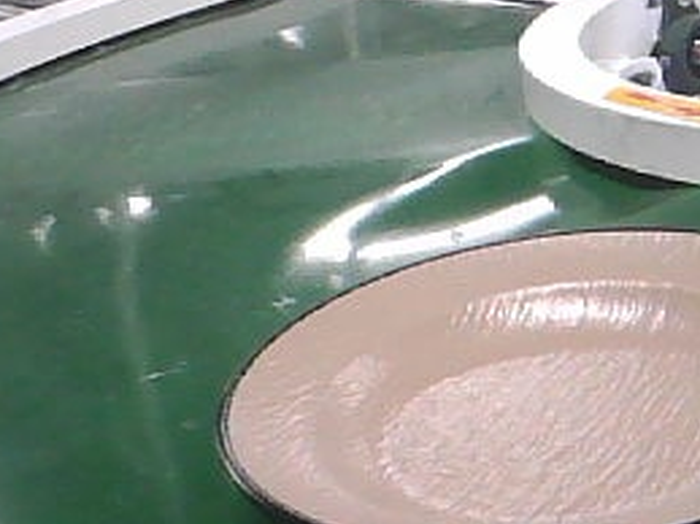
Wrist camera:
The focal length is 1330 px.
> Pick the farther one: the spot at pixel x=36, y=198 or the spot at pixel x=66, y=441.
[A] the spot at pixel x=66, y=441 [B] the spot at pixel x=36, y=198
[B] the spot at pixel x=36, y=198
> Say the depth of the spot at pixel x=174, y=58.
[A] 114 centimetres [B] 197 centimetres
[A] 114 centimetres
> distance from camera to the spot at pixel x=593, y=252?
[A] 143 centimetres [B] 50 centimetres [C] 30 centimetres [D] 85 centimetres
[B] 50 centimetres
> What is the depth value of the spot at pixel x=147, y=301?
[A] 65 centimetres [B] 127 centimetres
[A] 65 centimetres
> Say the depth of the spot at pixel x=452, y=22.
[A] 186 centimetres [B] 310 centimetres [C] 111 centimetres
[C] 111 centimetres
> The spot at pixel x=66, y=441 from the spot at pixel x=147, y=301, distance?
[A] 13 centimetres [B] 26 centimetres
[A] 13 centimetres
> How far apart, point to point, are the spot at pixel x=452, y=22 and the spot at pixel x=36, y=198?
[A] 85 centimetres [B] 43 centimetres [C] 11 centimetres [D] 22 centimetres
[B] 43 centimetres
> How far from the spot at pixel x=593, y=252 is the spot at pixel x=358, y=317?
[A] 14 centimetres [B] 10 centimetres
[B] 10 centimetres
